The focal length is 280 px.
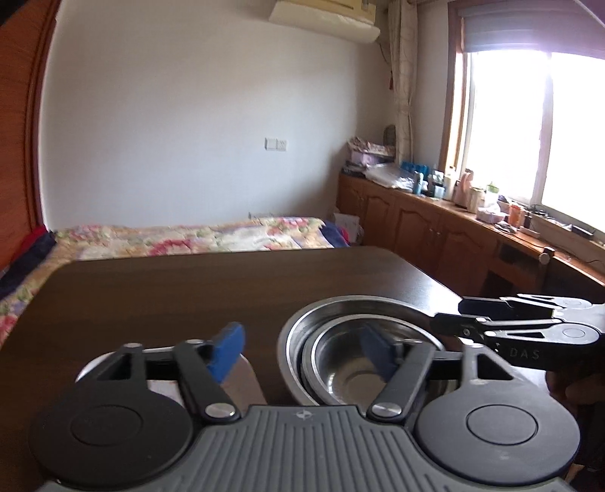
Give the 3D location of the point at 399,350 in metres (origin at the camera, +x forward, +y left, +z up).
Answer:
(0.098, -0.035, -0.032)

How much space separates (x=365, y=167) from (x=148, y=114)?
1.674m

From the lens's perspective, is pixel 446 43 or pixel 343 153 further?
pixel 343 153

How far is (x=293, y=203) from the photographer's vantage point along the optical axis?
2287 mm

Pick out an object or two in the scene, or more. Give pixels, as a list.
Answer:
- smaller steel bowl [349, 363]
- larger steel bowl [302, 333]

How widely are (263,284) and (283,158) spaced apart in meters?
1.901

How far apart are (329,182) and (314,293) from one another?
2069mm

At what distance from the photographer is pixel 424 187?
1.689 metres

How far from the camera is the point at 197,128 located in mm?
1760

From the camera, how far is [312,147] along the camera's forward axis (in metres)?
2.147

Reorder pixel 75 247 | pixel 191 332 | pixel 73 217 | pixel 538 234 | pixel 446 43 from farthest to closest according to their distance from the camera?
pixel 73 217 > pixel 446 43 > pixel 538 234 > pixel 75 247 > pixel 191 332

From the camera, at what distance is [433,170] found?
177.2 centimetres

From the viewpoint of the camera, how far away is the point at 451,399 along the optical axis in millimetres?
60

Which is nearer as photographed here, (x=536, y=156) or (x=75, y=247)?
(x=75, y=247)

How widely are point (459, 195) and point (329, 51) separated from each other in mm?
1548

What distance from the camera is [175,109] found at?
5.367 ft

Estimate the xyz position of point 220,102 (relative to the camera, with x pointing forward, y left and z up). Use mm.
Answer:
(1741, 626, 1169)

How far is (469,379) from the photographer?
68mm
